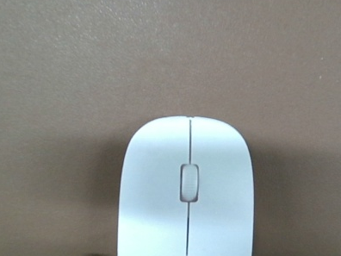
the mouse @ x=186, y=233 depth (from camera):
5.3in
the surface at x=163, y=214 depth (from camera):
5.4in
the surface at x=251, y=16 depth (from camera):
6.0in
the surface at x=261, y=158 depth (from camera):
6.2in
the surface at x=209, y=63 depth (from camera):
6.1in
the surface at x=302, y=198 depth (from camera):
6.3in
